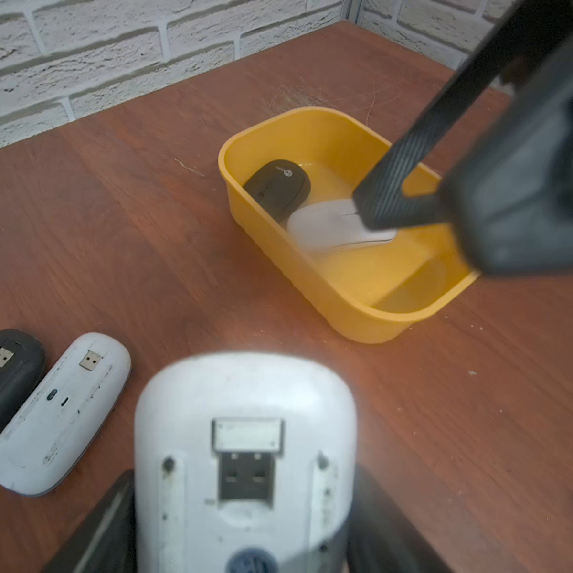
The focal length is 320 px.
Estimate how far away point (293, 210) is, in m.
0.340
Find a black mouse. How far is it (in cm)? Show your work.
Position in the image: (278, 184)
Opposite edges: (261, 167), (299, 205)
Apparent span = sqrt((299 - 261)^2 + (205 - 167)^2) = 54 px
Actual span: about 5.9 cm
Distance from the camera = focal length * actual span / apparent span = 320 * 5.9 / 54 = 35.0 cm
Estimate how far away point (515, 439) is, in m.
0.244
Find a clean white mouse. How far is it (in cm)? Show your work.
Position in the image: (39, 446)
Opposite edges: (33, 392), (92, 438)
Apparent span = sqrt((92 - 33)^2 + (438 - 392)^2) = 75 px
Actual span: about 5.4 cm
Distance from the camera = focal length * actual span / apparent span = 320 * 5.4 / 75 = 23.0 cm
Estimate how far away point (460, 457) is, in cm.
23.7
